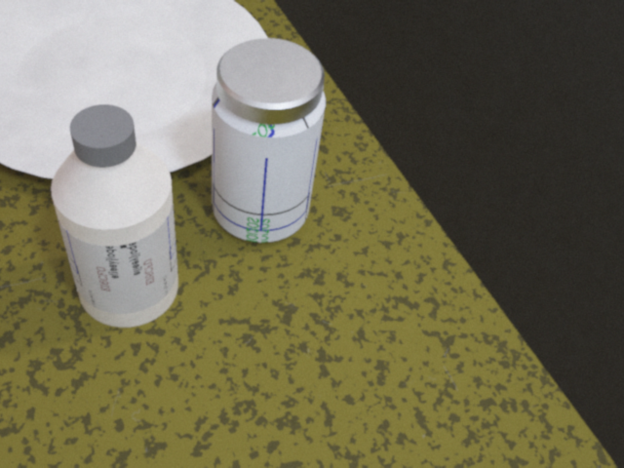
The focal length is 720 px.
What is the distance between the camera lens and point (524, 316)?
1006mm

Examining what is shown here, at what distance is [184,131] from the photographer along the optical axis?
20.27 inches

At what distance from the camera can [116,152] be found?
33.3 cm

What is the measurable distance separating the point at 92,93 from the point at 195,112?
0.08 metres

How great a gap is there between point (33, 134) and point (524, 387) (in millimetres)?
365

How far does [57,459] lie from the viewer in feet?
1.21

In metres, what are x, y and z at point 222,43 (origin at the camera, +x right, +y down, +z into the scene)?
(-0.072, -0.155, 0.581)

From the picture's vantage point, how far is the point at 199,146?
1.640 feet

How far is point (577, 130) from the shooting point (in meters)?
0.81

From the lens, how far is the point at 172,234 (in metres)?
0.39

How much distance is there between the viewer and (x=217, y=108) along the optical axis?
0.40m

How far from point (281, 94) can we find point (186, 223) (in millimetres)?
132

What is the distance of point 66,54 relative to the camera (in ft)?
1.85

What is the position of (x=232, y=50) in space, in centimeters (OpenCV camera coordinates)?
(-4.5, -10.3, 40.3)

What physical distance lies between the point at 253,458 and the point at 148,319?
104mm

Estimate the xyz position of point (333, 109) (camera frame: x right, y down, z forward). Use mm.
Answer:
(17, -96, 560)
